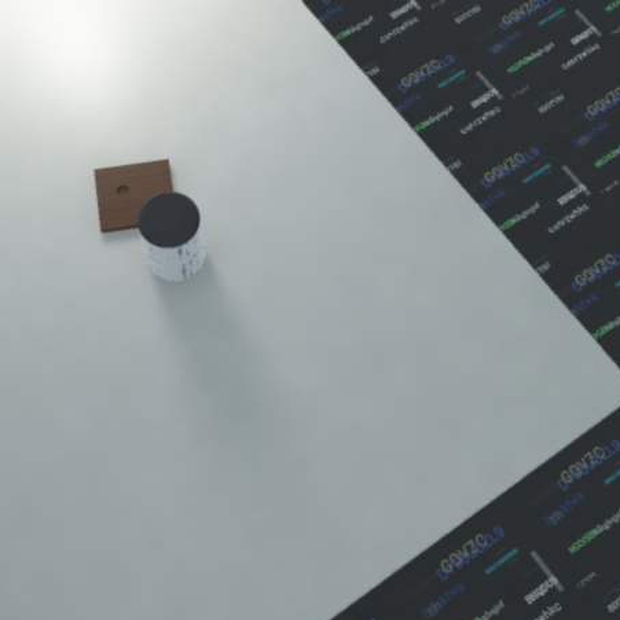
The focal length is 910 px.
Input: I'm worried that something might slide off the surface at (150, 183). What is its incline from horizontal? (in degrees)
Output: 0
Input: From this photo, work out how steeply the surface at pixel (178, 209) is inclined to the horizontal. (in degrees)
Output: 0
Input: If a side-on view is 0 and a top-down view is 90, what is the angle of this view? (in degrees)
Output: 69
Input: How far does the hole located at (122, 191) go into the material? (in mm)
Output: 4
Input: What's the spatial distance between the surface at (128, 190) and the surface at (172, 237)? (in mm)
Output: 173
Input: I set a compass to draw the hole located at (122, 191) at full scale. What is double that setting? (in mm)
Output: 17
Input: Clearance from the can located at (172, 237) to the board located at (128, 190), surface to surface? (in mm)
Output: 11
